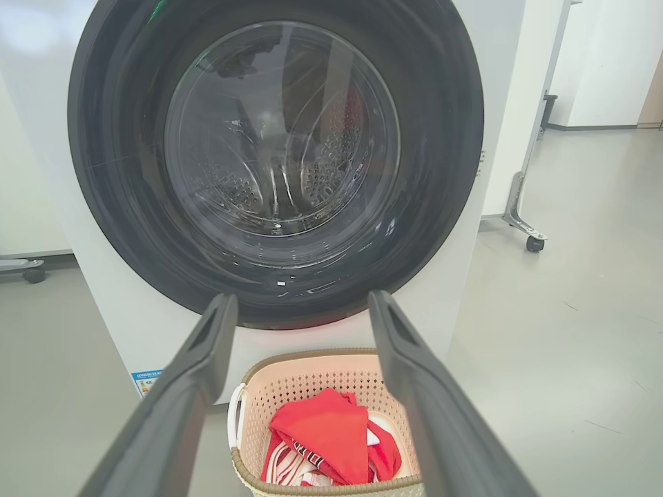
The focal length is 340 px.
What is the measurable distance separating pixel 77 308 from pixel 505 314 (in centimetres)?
110.1

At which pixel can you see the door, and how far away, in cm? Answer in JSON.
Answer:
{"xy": [277, 152], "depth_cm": 44.1}

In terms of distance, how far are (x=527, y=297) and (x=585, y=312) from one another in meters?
0.13

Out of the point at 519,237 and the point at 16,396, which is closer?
the point at 16,396

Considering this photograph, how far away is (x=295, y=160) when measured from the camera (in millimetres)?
450

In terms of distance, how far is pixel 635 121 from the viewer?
301.4cm

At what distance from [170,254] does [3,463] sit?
1.614 ft

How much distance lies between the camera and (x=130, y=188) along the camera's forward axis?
361 millimetres

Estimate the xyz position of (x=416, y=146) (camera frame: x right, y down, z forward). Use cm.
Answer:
(10.3, -12.4, 42.5)

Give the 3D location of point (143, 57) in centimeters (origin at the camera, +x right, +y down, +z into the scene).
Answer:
(-18.6, -19.1, 31.3)

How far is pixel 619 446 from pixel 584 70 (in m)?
3.14

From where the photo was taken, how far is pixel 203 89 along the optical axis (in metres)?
0.36

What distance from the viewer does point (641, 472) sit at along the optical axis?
1.754 feet

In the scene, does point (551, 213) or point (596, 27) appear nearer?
point (551, 213)

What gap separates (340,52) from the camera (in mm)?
374

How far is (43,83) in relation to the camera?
31.0cm

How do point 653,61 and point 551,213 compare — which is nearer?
point 551,213

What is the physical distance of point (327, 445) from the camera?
1.451 ft
